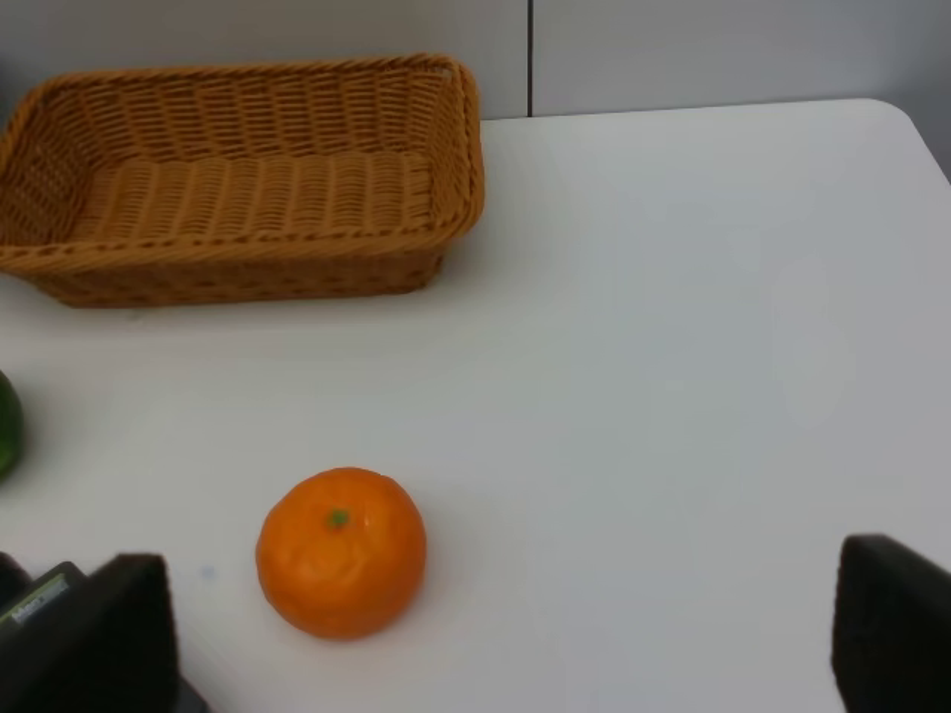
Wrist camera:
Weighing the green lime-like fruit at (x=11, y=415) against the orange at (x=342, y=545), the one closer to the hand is the orange.
